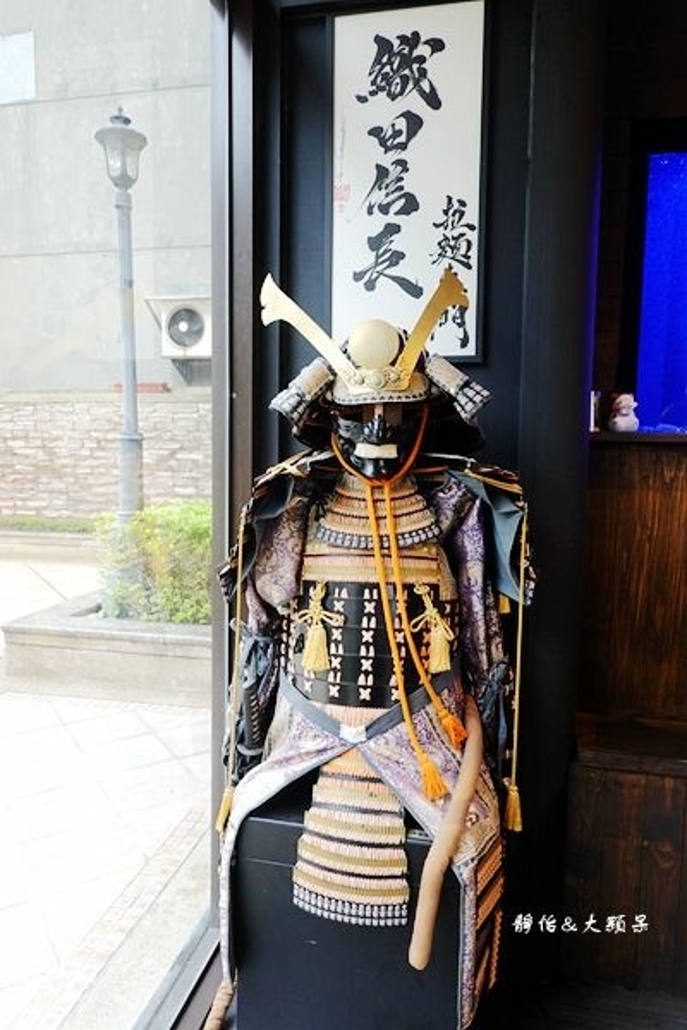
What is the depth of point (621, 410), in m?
1.69
